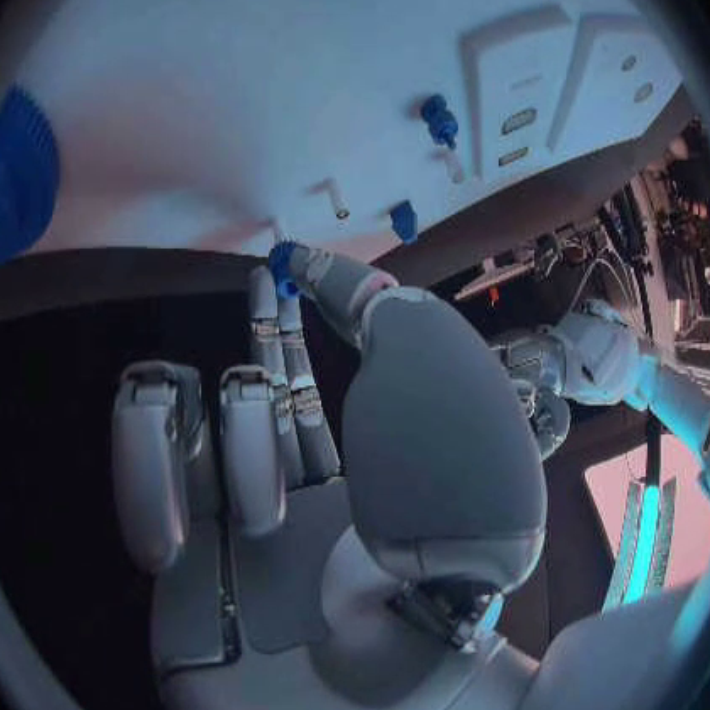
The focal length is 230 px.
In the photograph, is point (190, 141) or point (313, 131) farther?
point (313, 131)

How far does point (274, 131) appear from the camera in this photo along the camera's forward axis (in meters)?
0.075

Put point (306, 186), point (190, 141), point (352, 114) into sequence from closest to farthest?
point (190, 141) → point (352, 114) → point (306, 186)

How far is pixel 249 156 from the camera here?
81 millimetres

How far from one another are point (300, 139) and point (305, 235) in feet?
0.271

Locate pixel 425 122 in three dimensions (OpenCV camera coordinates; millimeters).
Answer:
(38, -96, 92)

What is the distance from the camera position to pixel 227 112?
57mm

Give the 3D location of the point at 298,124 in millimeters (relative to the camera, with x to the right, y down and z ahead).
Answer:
(-23, -79, 76)

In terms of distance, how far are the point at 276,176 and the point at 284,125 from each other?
0.028 meters

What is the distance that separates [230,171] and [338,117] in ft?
0.176

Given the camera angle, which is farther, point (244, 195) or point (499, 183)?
point (499, 183)

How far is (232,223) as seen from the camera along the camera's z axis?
117 mm

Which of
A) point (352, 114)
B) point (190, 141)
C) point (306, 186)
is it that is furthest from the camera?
point (306, 186)

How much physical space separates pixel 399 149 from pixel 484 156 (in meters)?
0.063

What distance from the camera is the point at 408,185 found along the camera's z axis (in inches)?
5.80

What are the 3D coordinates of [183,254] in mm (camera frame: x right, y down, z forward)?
(-116, -55, 122)

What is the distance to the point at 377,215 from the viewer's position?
17.8 cm

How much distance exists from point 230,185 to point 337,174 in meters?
0.060

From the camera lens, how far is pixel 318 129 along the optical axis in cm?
8.3

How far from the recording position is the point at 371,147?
103 mm

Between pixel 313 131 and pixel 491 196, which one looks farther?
pixel 491 196

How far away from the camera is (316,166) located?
0.105 meters

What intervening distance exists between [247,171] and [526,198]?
0.311 meters
